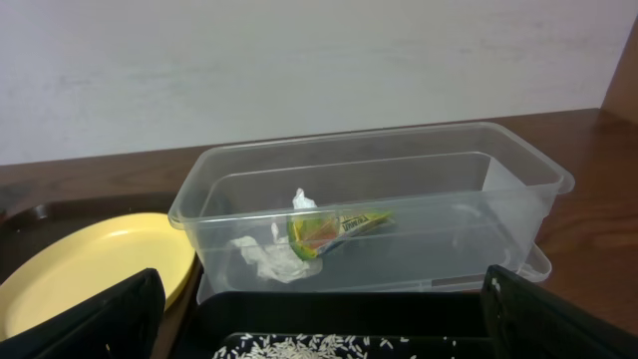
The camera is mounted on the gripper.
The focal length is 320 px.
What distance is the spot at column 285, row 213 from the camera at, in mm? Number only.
245
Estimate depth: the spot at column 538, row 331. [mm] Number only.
69
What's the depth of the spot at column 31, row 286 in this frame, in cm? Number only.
33
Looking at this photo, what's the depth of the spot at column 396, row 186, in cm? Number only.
39
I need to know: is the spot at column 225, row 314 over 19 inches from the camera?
Nope.
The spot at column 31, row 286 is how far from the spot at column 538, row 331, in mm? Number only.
437
